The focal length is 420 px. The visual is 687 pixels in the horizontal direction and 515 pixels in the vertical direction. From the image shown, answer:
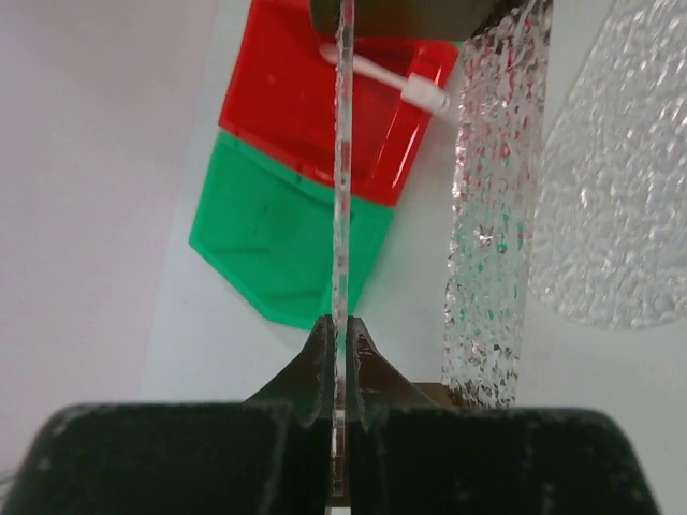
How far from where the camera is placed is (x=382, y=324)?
362 mm

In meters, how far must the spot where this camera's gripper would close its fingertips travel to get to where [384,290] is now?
0.213

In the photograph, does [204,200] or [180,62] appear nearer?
[204,200]

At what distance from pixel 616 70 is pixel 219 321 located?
0.472 m

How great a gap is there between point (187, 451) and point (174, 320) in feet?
2.071

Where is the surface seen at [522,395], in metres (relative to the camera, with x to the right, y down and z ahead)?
(0.120, 0.092, 0.285)

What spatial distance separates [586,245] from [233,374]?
16.35 inches

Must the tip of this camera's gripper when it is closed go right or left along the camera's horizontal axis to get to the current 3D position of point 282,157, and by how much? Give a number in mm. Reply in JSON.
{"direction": "left", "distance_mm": 47}

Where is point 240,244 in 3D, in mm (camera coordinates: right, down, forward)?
(-111, -18, 439)

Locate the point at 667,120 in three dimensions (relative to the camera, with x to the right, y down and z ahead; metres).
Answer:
(0.178, -0.078, 0.230)

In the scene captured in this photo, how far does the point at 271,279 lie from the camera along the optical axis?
1.301 ft

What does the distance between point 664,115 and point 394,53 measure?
17.6 centimetres

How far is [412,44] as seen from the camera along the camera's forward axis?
284 mm

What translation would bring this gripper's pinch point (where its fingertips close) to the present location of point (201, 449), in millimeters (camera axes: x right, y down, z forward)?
(-9, -3, -117)

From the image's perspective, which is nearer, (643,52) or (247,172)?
(643,52)

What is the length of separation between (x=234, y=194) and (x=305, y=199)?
0.230 feet

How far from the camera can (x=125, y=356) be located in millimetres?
644

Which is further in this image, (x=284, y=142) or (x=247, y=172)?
(x=247, y=172)

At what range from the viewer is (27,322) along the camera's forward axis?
523 mm

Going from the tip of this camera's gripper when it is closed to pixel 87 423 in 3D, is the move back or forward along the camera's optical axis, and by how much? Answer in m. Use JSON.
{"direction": "back", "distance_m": 0.116}

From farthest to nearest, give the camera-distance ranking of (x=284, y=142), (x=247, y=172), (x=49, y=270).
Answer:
(x=49, y=270) → (x=247, y=172) → (x=284, y=142)

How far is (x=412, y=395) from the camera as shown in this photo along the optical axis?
0.254ft

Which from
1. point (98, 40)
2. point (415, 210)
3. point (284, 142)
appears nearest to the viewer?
point (415, 210)

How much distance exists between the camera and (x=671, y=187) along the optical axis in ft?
0.753

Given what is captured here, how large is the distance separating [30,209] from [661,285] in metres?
0.594

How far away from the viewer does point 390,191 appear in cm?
31.5

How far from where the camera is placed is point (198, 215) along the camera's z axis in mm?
399
